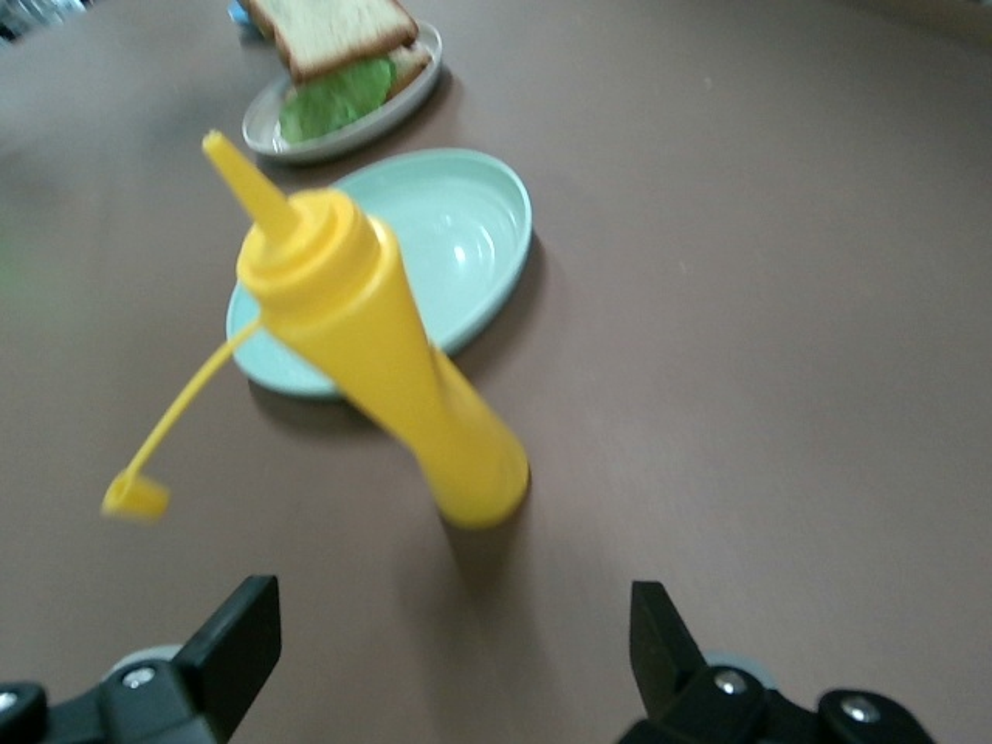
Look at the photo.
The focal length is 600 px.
Aligning the claw with the yellow mustard bottle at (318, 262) in the gripper frame takes 3.1 cm left and 8.8 cm up.
Measured sideways from the fingers, the position of the mint green plate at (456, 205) is 1.5 cm left.
Looking through the wrist camera, the vertical separation between the gripper's forward line and the mint green plate is 14.3 cm up.
For the fingertips to be even with the mint green plate, the arm must advance 24.9 cm.
Measured from the camera, the yellow mustard bottle is 13.8 cm away.
